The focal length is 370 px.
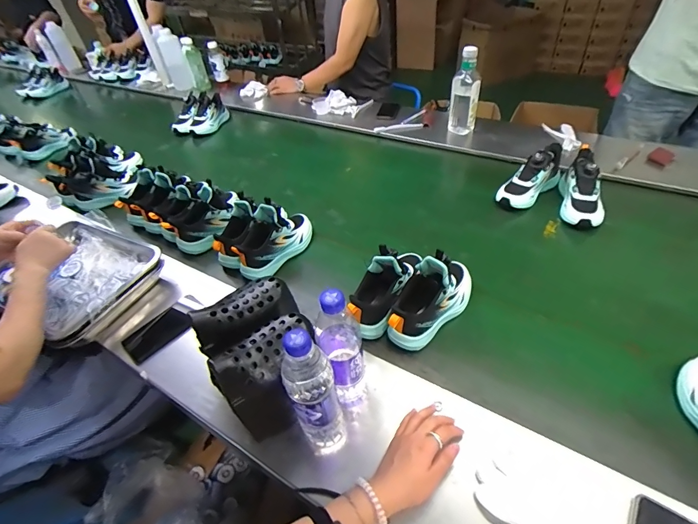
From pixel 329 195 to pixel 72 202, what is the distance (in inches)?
29.05

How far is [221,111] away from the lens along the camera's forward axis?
59.82 inches

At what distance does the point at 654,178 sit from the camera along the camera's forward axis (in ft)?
3.400

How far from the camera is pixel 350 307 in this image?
632mm

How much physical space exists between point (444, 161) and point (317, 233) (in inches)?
25.03

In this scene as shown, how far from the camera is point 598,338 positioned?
0.629 meters

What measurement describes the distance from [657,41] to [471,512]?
1477 mm

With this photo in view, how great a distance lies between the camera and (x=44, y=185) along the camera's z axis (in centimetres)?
109.8

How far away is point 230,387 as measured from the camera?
484 mm

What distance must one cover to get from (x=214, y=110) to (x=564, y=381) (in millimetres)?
1497

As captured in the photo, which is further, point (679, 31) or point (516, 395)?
point (679, 31)

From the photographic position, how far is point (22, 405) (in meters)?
0.687

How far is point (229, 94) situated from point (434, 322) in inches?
64.30

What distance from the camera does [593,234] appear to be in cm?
89.6

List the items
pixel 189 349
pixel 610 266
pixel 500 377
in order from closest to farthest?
1. pixel 500 377
2. pixel 189 349
3. pixel 610 266

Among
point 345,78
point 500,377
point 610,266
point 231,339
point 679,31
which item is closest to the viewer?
point 231,339

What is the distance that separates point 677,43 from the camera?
1119mm

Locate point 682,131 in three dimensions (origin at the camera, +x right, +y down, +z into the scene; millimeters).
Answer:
(1168, -455, 1299)

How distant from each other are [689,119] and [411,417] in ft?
4.810

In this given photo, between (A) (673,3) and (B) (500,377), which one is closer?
(B) (500,377)

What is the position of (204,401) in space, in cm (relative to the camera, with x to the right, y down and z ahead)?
(-23.5, 22.8, 60.5)

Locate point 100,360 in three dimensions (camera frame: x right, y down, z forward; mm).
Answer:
(-532, 211, 794)

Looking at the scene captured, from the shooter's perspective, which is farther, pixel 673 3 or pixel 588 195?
pixel 673 3
